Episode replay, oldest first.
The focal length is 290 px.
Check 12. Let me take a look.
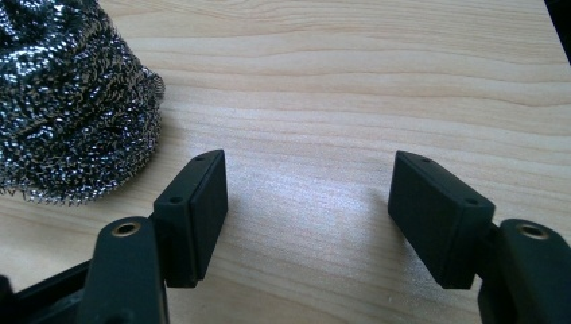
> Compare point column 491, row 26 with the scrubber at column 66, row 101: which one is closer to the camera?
the scrubber at column 66, row 101
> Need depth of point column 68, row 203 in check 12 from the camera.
0.092 m
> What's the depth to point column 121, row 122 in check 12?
0.092 m
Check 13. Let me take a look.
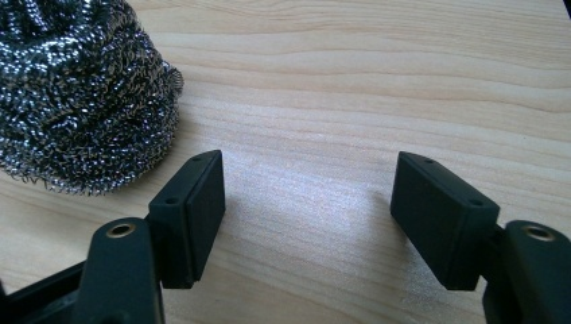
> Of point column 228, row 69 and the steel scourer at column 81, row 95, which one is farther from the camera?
point column 228, row 69
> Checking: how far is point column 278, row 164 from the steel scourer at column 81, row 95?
0.067 m
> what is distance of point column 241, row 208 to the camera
0.107 m
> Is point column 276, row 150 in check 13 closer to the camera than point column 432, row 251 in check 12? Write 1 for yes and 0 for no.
0
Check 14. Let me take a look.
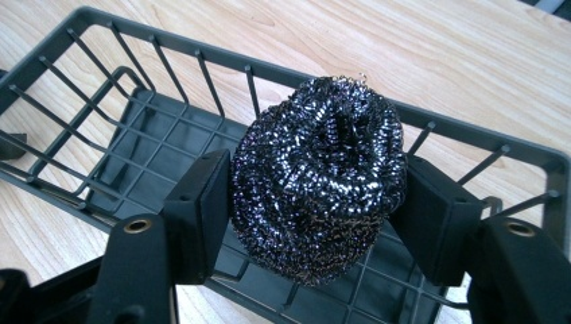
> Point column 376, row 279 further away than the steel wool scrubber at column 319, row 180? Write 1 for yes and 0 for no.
1
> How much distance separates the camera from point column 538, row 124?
0.222 m
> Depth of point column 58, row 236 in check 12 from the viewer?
0.101 m
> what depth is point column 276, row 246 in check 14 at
0.080 m
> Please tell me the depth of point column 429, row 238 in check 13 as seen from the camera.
0.075 m
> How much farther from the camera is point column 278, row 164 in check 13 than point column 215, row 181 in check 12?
0.034 m
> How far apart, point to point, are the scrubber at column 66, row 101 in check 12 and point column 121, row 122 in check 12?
0.019 m
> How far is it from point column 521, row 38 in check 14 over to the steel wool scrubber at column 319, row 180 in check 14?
0.301 m
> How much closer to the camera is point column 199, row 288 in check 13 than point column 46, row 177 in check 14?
0.136 m
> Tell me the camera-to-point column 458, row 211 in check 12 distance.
0.064 m
